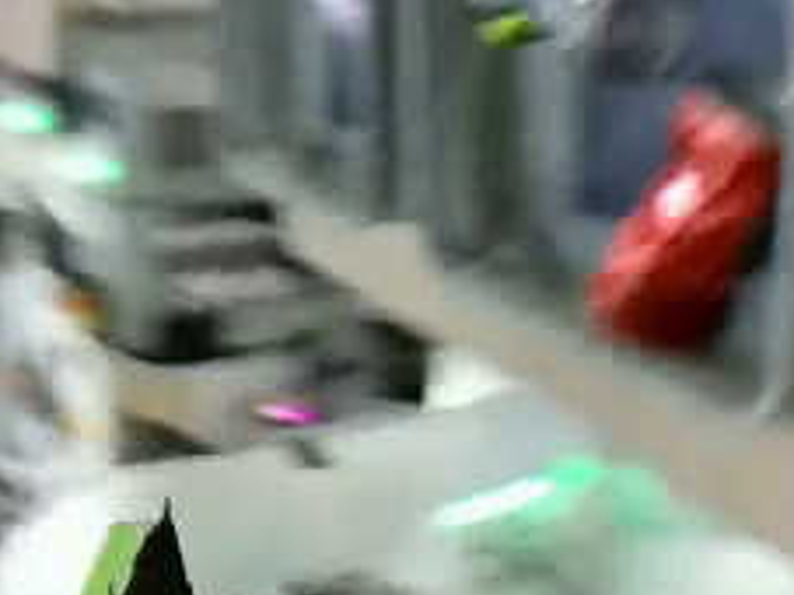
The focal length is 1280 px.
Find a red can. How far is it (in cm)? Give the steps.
Position in the image: (680, 225)
Edges: (638, 203), (757, 263)
Span in pixels = √((757 − 638)² + (263 − 203)²) = 133 px
True span ≈ 5.6 cm
Distance from the camera = focal length × true span / span in pixels = 1280 × 5.6 / 133 = 53.9 cm
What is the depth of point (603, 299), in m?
0.56
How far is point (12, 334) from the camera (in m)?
2.89
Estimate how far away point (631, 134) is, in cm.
61.6
